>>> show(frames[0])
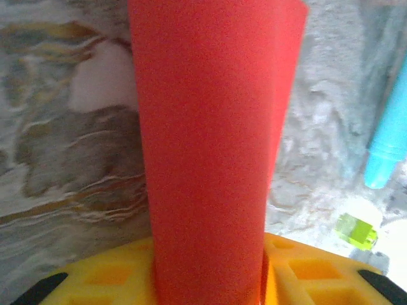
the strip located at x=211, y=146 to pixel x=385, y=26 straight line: 20.5 centimetres
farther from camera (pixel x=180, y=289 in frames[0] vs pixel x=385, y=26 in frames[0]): pixel x=385, y=26 in frames[0]
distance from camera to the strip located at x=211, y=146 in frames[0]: 4.9 centimetres
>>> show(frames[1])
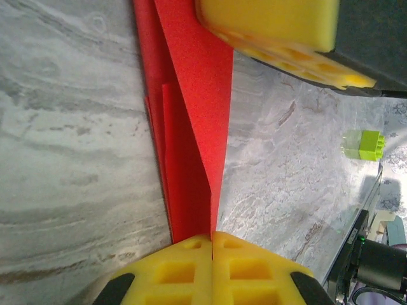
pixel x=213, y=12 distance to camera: 7.1 centimetres
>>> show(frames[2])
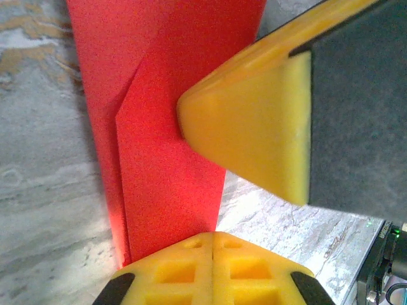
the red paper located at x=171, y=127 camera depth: 7.2 centimetres
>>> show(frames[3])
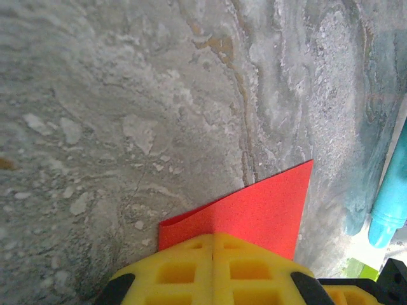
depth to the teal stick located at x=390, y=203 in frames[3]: 26.7 centimetres
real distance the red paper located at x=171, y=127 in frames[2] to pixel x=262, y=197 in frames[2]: 6.5 centimetres
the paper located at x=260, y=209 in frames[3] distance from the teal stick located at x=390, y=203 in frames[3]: 23.5 centimetres
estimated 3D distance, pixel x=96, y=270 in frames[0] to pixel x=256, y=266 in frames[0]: 4.3 centimetres
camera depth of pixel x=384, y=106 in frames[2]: 4.8 centimetres
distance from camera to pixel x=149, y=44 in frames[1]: 6.7 centimetres
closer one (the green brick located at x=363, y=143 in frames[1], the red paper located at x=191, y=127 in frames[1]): the red paper
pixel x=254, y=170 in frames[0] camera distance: 5.3 centimetres
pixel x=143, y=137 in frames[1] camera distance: 7.4 centimetres
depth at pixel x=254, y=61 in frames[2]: 6.1 centimetres
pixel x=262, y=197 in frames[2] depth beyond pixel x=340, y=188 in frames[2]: 6.2 centimetres
